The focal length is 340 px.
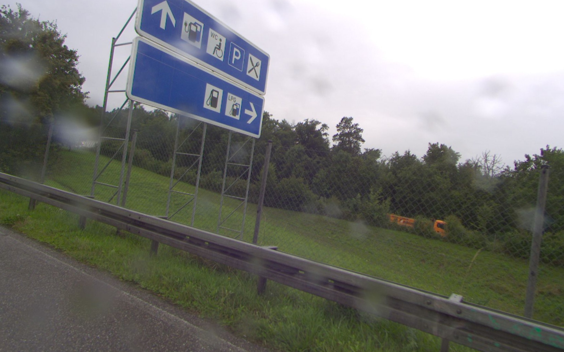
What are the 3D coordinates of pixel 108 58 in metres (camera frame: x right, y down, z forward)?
(-3.53, -2.30, 7.03)

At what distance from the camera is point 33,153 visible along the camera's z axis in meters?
22.3

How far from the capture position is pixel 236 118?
31.5 ft

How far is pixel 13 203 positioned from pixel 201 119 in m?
4.52

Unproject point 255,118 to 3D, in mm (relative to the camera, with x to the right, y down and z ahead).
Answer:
(-789, -1691, 10358)

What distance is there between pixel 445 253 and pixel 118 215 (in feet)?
121

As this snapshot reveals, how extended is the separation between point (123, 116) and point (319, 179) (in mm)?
61023

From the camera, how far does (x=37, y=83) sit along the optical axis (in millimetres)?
20107

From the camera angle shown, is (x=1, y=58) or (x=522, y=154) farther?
(x=522, y=154)

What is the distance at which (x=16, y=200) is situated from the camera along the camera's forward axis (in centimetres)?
799

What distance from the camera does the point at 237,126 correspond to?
9.72 m

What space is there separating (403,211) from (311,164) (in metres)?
22.2

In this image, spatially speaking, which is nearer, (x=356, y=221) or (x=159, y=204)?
(x=356, y=221)

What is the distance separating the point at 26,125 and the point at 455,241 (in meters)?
39.9

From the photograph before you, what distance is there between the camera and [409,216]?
2244 inches

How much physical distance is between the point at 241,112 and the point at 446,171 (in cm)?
6086

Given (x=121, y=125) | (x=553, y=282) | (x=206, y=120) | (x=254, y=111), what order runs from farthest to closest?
(x=553, y=282) → (x=254, y=111) → (x=206, y=120) → (x=121, y=125)

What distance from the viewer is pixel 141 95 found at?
23.5 ft

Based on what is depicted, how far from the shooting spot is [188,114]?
8.20 meters

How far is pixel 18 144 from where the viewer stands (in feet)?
77.8

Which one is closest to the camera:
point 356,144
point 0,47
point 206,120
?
point 206,120

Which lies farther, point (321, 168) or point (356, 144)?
point (356, 144)

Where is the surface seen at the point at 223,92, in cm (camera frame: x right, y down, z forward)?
(-155, -215, 910)
